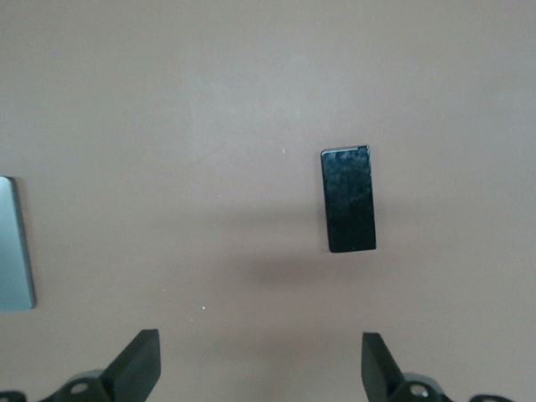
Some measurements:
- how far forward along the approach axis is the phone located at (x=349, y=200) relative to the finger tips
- 358 millimeters from the fingertips.
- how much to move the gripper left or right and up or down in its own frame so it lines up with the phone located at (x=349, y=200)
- Move 109 millimeters to the right and 40 millimeters up.
